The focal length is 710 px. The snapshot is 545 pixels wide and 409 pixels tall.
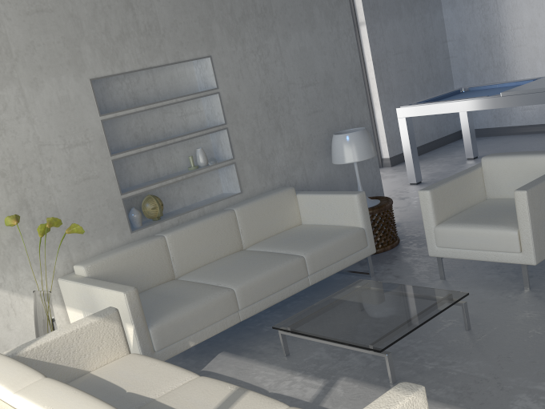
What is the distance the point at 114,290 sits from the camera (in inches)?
145

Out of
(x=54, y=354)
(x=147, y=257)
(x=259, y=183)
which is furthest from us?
(x=259, y=183)

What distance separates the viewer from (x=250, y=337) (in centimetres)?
425

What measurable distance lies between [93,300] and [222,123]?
1699mm

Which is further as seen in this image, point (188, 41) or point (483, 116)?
point (483, 116)

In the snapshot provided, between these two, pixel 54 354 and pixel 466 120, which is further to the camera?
pixel 466 120

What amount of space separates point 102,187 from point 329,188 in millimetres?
1976

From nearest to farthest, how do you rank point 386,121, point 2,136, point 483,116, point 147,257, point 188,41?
point 2,136 < point 147,257 < point 188,41 < point 386,121 < point 483,116

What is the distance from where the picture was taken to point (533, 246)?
12.9ft

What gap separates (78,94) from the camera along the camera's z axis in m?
4.32

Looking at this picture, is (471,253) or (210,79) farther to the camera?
(210,79)

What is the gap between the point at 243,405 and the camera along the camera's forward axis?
102 inches

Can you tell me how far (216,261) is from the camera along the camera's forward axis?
4659mm

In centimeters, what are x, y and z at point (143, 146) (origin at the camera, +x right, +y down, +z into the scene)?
(-83, -37, 461)

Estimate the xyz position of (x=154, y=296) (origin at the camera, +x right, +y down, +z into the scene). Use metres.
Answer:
(-0.69, 0.54, 4.16)

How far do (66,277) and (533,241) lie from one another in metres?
2.68

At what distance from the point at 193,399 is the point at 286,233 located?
7.72ft

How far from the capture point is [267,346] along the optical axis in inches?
160

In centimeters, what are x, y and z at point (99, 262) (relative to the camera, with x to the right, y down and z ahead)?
(-101, 34, 416)

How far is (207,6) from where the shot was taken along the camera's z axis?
16.1 ft

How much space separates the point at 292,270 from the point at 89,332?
4.72ft

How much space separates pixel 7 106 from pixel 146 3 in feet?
3.78

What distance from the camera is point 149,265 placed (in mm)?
4369
